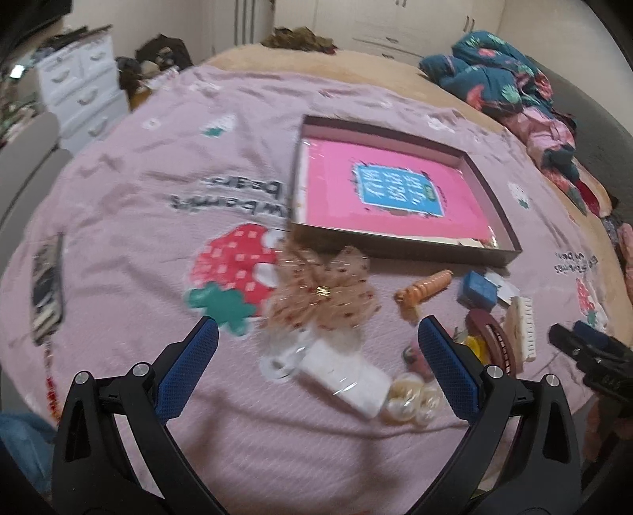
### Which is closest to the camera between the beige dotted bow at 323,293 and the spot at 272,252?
The beige dotted bow at 323,293

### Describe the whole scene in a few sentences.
A bed is covered with a pale pink cloth printed with strawberries and lettering, and a shallow dark-edged box with a bright pink panel and a blue label lies on it. Near the box are a beige dotted bow, a small blue block and several other little items, with the gripper's dark jaws with blue pads in the foreground. Behind the bed are a white set of drawers, white cabinets and a bundle of colourful bedding.

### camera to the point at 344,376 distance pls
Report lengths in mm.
157 millimeters

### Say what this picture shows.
It shows a gripper with blue pads over a bed, where a pink-panelled box, a dotted bow and various small items are laid out on a strawberry-print cloth.

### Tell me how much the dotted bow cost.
Can't tell from the photo.

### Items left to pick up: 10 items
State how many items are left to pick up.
There are 10 items left to pick up.

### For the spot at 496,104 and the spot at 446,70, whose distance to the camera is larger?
The spot at 446,70

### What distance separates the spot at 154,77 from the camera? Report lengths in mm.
978 millimeters

